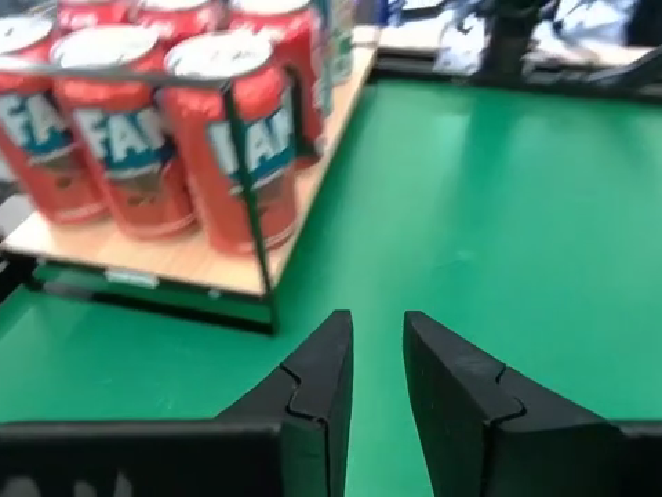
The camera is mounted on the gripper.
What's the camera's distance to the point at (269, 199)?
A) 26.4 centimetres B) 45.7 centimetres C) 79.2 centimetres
A
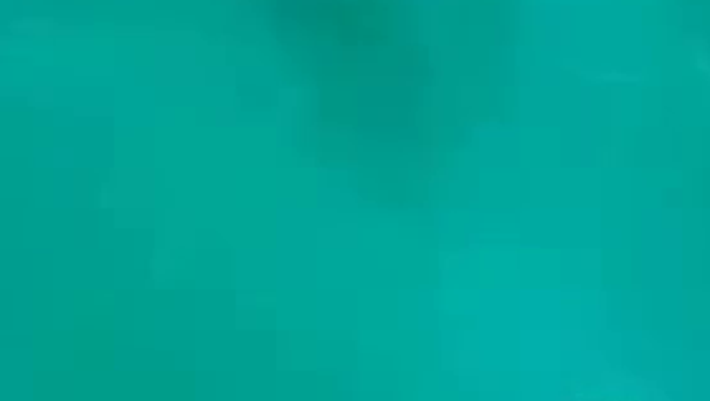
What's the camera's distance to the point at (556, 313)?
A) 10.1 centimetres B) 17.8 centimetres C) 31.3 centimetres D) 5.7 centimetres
C
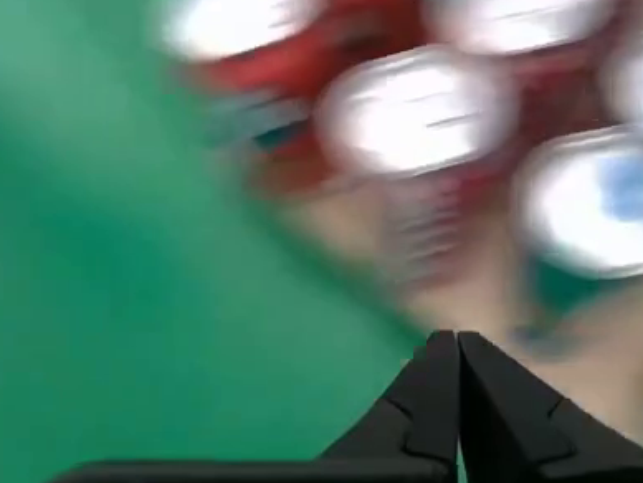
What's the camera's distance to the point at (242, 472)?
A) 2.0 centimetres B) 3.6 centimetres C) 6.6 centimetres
B
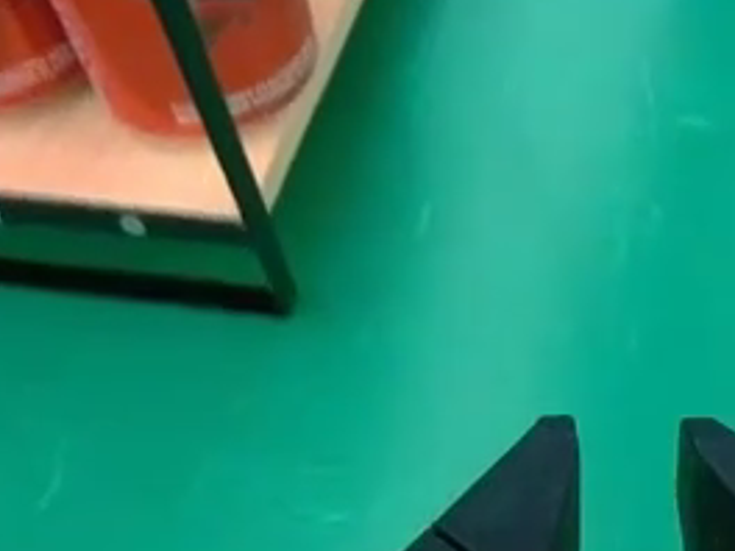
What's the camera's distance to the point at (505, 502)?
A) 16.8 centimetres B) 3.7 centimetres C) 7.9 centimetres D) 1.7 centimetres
C
